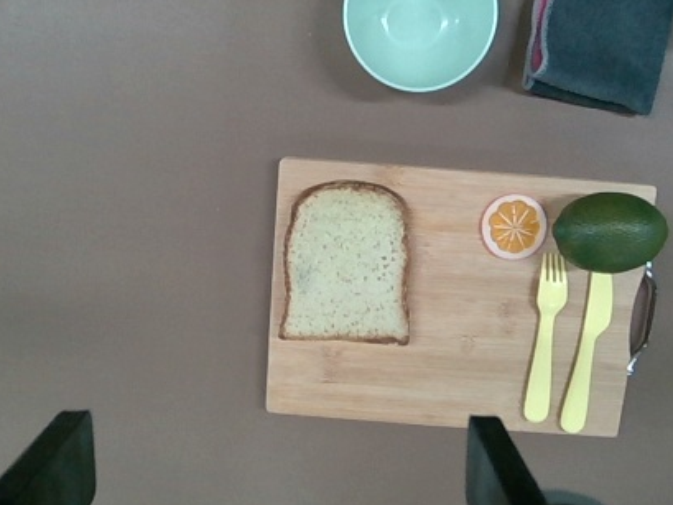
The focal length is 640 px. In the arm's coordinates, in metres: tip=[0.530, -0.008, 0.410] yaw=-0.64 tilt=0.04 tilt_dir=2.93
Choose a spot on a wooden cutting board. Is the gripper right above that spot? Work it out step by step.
Wooden cutting board: at (461, 366)
Going straight down, the gripper lands at: (328, 207)
Offset right in the picture ≈ 0.119 m
Offset up in the picture ≈ -0.148 m
Picture right, in the arm's axes = (cos(yaw), sin(yaw)) = (cos(-0.64), sin(-0.64)) = (0.802, -0.597)
Picture up, in the arm's axes = (-sin(yaw), cos(yaw)) = (0.597, 0.802)
Move = offset right · picture right + offset up · picture up = 0.119 · (0.802, -0.597) + (-0.148) · (0.597, 0.802) = (0.007, -0.190) m
Target = tip + move = (0.530, -0.008) + (0.007, -0.190) = (0.537, -0.198) m
Length of the move = √(0.007² + (-0.190)²) = 0.190 m
Lined up (within 0.02 m)? 0.190 ≥ 0.02, so no
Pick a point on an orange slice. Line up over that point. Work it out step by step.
Orange slice: at (512, 221)
Going straight down, the gripper lands at: (328, 207)
Offset right in the picture ≈ 0.160 m
Offset up in the picture ≈ -0.013 m
Picture right, in the arm's axes = (cos(yaw), sin(yaw)) = (cos(-0.64), sin(-0.64)) = (0.802, -0.597)
Picture up, in the arm's axes = (-sin(yaw), cos(yaw)) = (0.597, 0.802)
Move = offset right · picture right + offset up · picture up = 0.160 · (0.802, -0.597) + (-0.013) · (0.597, 0.802) = (0.121, -0.106) m
Target = tip + move = (0.530, -0.008) + (0.121, -0.106) = (0.651, -0.114) m
Length of the move = √(0.121² + (-0.106)²) = 0.161 m
Lined up to begin with (within 0.02 m)? 0.161 ≥ 0.02, so no
